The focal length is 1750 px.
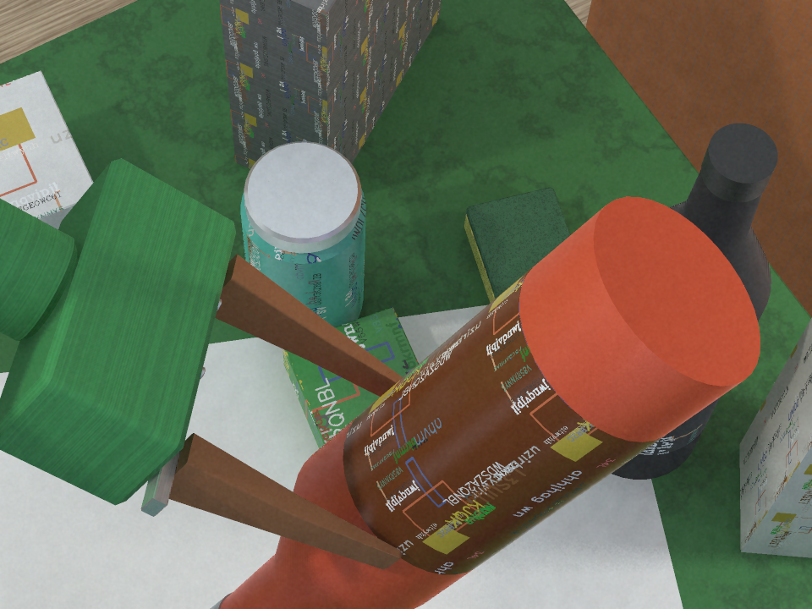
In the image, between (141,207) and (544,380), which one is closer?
(544,380)

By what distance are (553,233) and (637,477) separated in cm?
15.4

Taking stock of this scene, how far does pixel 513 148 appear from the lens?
1.100m

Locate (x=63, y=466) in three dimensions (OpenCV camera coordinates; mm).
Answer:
(-120, 57, 614)

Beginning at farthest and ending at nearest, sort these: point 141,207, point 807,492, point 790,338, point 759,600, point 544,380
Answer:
point 790,338 > point 759,600 > point 807,492 > point 141,207 > point 544,380

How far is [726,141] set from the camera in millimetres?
754

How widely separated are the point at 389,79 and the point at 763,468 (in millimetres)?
336

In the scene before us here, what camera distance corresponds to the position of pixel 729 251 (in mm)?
802

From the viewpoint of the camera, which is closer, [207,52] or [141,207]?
[141,207]

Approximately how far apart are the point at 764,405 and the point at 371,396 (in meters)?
0.218

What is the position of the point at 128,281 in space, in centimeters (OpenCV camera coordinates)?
(-9.9, -0.8, 62.6)

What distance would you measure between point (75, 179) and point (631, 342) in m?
0.513

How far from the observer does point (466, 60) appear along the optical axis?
3.700 ft

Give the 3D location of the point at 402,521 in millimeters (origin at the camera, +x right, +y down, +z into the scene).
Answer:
(-1, 81, 655)

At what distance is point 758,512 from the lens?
950 millimetres

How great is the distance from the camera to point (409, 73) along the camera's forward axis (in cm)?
112.2

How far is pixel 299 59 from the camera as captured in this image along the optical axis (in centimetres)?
94.8

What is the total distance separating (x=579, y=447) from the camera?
607mm

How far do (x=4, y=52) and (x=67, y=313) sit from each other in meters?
1.515

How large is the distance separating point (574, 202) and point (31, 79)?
337 millimetres

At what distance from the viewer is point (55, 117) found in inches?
40.23

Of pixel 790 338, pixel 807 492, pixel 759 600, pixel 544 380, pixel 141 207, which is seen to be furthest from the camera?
pixel 790 338

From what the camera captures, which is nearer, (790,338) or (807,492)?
(807,492)
